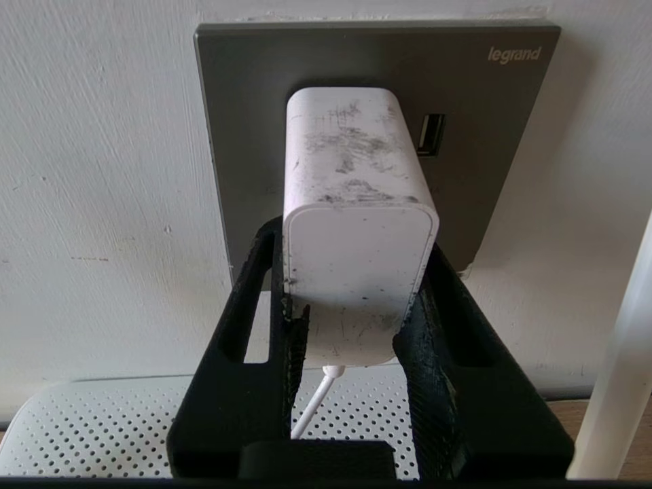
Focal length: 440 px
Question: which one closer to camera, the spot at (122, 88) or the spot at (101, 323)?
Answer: spot at (122, 88)

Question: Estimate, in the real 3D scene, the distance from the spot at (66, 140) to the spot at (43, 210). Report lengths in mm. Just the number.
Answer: 29

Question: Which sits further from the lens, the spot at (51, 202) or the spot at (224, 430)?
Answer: spot at (51, 202)

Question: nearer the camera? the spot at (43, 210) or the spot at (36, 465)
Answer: spot at (43, 210)

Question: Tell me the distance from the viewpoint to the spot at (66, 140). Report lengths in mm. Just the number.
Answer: 122

